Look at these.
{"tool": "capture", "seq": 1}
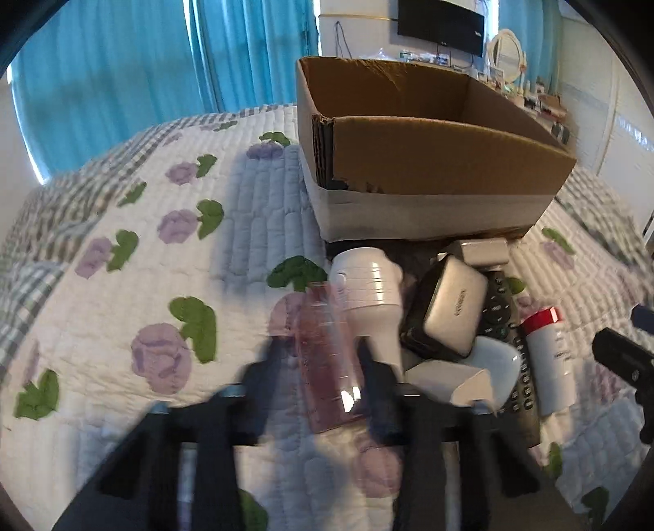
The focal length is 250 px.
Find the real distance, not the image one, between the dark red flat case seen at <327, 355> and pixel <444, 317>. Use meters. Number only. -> 0.077
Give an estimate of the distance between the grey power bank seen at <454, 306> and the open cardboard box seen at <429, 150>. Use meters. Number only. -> 0.095
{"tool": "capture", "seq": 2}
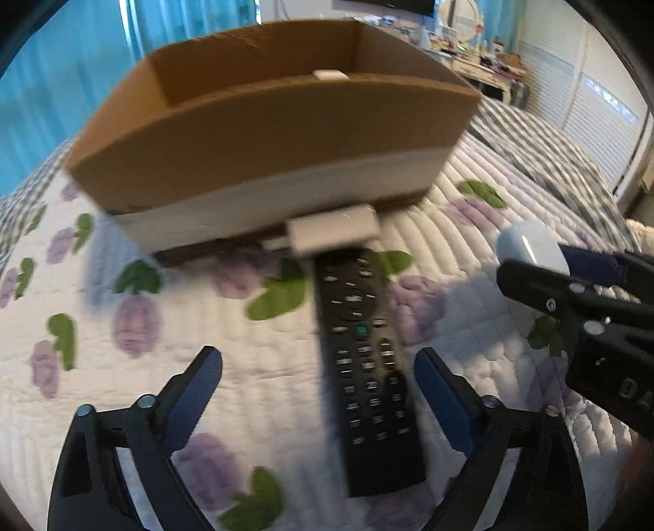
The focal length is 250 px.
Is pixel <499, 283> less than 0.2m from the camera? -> yes
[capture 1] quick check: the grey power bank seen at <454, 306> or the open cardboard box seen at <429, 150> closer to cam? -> open cardboard box
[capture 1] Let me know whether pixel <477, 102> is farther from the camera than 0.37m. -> no
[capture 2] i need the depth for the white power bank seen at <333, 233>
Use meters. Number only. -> 0.142
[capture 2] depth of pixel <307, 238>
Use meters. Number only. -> 0.140
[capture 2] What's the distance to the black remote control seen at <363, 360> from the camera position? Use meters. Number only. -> 0.127
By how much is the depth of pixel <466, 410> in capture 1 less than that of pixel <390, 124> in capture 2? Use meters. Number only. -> 0.033
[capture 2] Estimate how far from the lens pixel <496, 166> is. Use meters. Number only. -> 0.193
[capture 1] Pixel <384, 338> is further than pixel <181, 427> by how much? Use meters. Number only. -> 0.073
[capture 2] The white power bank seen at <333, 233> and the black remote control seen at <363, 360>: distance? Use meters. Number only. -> 0.072
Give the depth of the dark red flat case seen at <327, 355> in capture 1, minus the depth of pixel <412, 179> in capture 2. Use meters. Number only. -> -0.028
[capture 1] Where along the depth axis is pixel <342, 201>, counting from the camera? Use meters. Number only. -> 0.128
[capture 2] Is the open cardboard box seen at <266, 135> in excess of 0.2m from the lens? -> no
